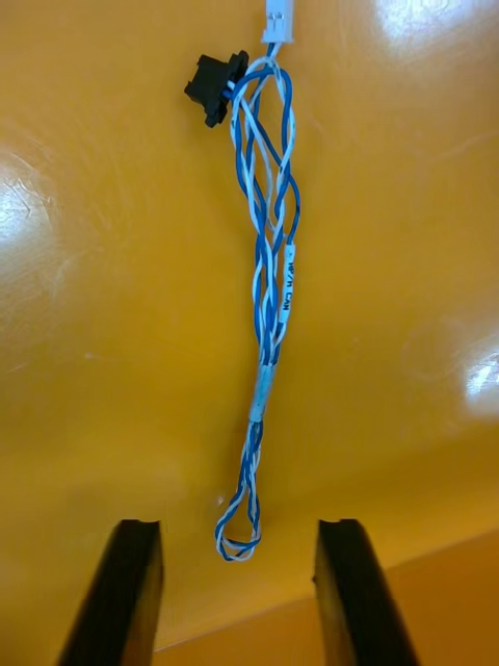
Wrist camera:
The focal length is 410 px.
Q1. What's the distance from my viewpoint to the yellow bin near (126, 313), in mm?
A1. 110

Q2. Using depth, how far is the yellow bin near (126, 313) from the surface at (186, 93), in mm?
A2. 55

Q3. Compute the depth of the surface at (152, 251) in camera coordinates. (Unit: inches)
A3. 4.1

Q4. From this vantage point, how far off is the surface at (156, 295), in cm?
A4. 10.9

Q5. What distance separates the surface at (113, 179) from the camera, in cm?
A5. 9.8

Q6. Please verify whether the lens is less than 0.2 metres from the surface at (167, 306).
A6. yes

